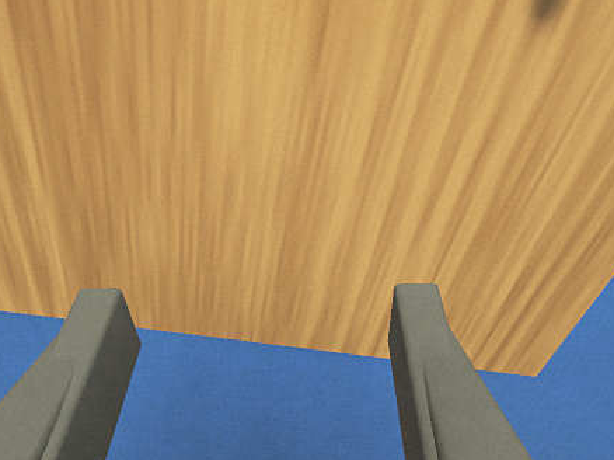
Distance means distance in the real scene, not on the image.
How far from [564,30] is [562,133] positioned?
0.036 m

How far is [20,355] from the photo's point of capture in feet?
0.874

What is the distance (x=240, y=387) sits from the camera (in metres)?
0.280

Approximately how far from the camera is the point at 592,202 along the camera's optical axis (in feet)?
0.640

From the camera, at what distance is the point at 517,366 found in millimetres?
260

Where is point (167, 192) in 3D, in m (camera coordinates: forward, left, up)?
(0.196, 0.053, 0.014)

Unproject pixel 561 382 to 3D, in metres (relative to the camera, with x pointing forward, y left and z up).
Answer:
(0.271, -0.134, -0.080)

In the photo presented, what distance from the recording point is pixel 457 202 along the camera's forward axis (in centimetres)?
19.6

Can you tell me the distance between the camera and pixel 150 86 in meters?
0.169

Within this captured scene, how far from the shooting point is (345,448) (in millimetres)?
319

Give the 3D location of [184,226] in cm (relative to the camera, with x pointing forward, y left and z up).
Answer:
(20.7, 4.9, 0.1)

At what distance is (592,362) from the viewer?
0.260m

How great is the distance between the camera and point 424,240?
209 mm
